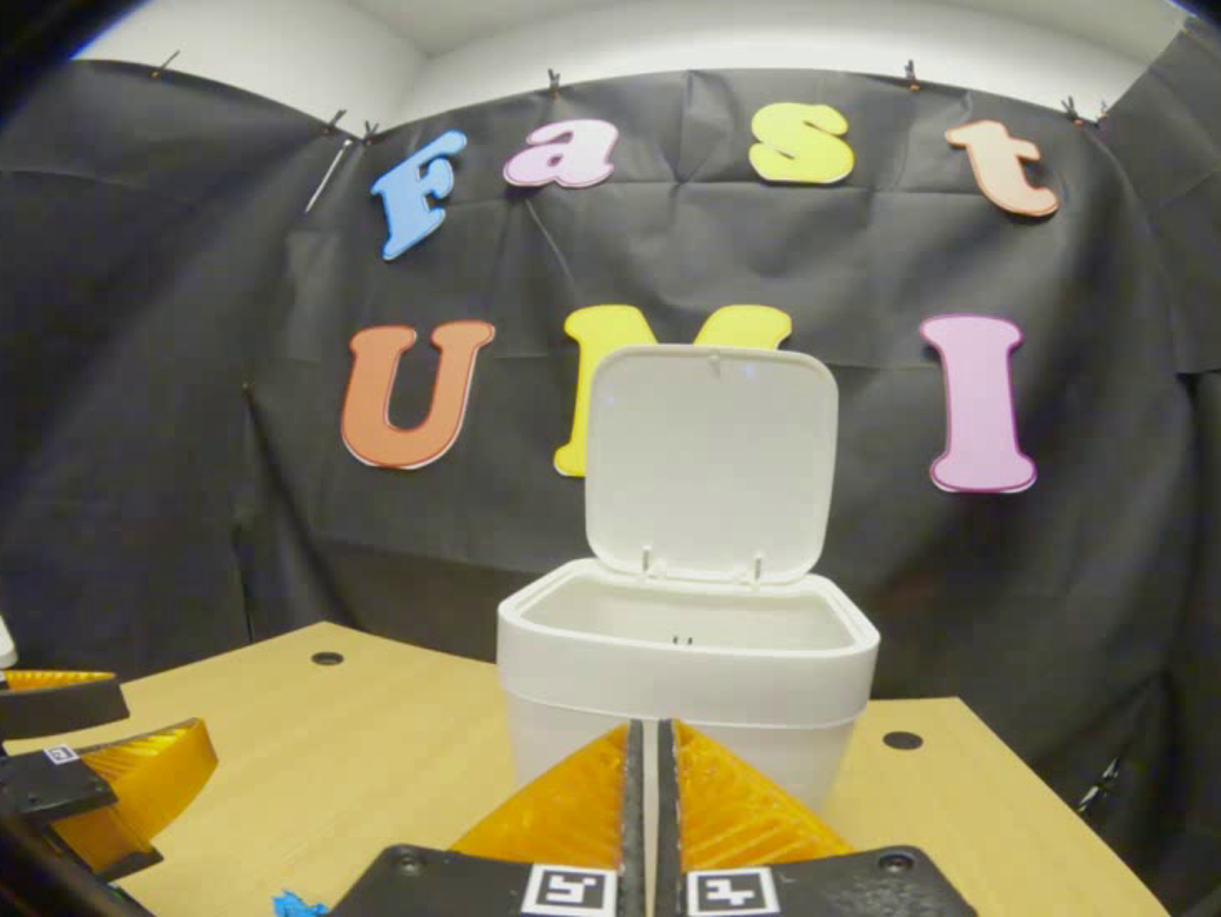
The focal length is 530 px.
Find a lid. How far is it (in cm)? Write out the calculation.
Location: (709, 416)
Opposite edges: (587, 456), (832, 470)
Apparent size = √((832 - 587)² + (470 - 456)²) = 245 px
Real size ≈ 19.2 cm
Depth = focal length × real size / apparent size = 530 × 19.2 / 245 = 41.5 cm
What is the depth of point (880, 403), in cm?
70.3
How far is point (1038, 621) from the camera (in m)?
0.638
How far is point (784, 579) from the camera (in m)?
0.402
